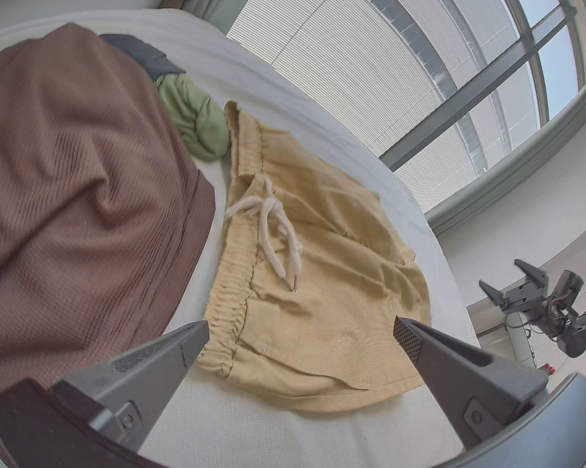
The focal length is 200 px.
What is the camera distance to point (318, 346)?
0.576ft

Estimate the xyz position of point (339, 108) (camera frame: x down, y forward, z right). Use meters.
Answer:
(-0.796, 1.099, 0.295)

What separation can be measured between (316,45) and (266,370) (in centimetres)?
131.5

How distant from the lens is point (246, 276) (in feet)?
0.53

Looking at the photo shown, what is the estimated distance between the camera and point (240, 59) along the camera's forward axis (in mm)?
506

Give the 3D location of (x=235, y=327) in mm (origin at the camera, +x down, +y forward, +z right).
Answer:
(67, 133, -41)

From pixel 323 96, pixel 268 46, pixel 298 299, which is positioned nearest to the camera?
pixel 298 299

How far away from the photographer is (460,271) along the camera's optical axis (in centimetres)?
152.2

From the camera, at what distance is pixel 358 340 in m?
0.22

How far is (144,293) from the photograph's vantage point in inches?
4.19

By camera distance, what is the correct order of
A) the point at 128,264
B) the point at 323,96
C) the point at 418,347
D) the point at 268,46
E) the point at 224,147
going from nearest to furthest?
the point at 418,347 → the point at 128,264 → the point at 224,147 → the point at 268,46 → the point at 323,96

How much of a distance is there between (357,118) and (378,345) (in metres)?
1.34

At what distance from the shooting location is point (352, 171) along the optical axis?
1.842 feet

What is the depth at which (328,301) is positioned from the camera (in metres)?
0.22

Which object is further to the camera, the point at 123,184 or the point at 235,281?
the point at 235,281

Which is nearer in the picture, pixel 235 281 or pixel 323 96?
pixel 235 281

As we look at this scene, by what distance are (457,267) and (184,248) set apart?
2.21 meters

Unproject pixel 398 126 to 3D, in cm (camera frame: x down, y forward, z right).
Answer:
(-76.1, 118.7, 75.3)

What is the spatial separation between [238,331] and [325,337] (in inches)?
3.90

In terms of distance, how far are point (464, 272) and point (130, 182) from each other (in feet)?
7.38

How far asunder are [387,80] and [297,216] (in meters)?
1.29

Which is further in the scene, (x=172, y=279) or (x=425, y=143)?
(x=425, y=143)

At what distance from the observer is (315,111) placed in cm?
73.6
